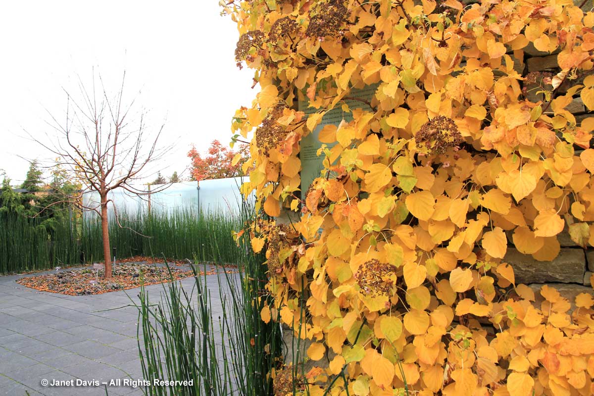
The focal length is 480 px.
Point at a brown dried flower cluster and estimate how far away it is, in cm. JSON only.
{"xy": [278, 244], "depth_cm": 148.3}
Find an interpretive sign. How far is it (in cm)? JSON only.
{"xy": [328, 118], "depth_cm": 151.4}
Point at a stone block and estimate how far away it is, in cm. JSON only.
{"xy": [548, 269], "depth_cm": 126.8}
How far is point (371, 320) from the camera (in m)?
1.322
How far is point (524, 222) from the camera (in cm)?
122.4
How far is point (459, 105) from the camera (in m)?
1.276
